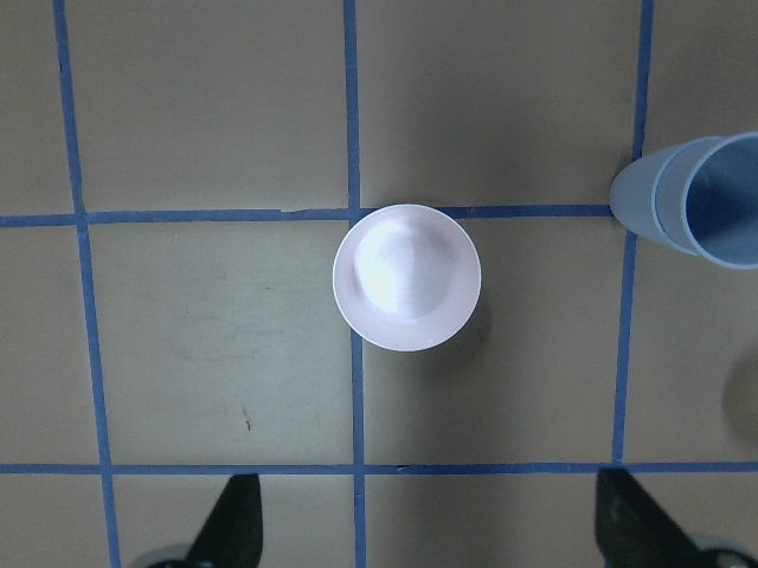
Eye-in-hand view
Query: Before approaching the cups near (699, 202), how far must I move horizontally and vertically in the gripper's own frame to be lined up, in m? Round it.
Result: 0.23 metres right, 0.09 metres up
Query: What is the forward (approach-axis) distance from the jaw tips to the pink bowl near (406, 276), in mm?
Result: Around 327 millimetres
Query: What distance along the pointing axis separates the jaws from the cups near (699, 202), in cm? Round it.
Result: Around 29 centimetres
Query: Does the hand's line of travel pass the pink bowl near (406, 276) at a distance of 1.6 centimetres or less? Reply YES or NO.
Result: NO
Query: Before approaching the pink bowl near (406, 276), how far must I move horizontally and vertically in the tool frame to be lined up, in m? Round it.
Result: 0.01 metres right, 0.03 metres up
